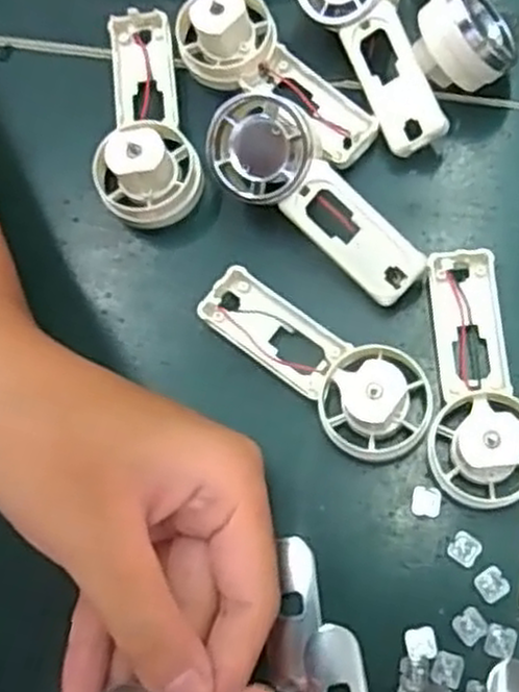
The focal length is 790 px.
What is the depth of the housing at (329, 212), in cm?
29.5
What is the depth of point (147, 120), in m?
0.295
